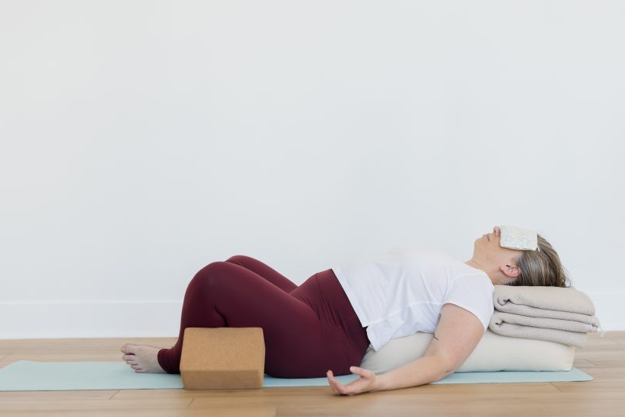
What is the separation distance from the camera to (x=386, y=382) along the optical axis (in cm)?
221

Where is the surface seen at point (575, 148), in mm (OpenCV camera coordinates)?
(1388, -316, 3798)

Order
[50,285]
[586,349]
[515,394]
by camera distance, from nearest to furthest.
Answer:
[515,394], [586,349], [50,285]

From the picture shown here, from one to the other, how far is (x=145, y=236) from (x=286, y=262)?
746 millimetres

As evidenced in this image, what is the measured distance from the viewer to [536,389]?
2329 millimetres

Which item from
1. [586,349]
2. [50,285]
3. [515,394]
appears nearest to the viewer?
[515,394]

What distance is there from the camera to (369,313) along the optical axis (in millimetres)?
2437

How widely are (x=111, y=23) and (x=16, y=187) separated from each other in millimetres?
993

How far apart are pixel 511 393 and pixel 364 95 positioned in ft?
6.32

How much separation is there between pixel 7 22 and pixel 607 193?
328cm

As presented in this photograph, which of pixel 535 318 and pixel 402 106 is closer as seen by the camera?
pixel 535 318

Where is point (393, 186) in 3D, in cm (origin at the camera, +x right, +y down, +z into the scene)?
(42, -12, 374)

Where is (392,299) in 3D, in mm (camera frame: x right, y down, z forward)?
(274, 311, 2452)

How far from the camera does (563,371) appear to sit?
2595 mm

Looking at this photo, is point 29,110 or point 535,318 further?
point 29,110

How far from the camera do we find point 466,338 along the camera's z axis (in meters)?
2.26

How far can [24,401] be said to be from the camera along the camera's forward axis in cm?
218

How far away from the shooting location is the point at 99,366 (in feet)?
9.10

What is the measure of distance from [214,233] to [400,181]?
3.30 ft

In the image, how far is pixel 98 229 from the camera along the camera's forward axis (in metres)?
3.73

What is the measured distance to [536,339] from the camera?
2.57 meters

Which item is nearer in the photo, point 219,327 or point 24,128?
point 219,327

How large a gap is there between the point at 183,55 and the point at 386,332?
2.03 m
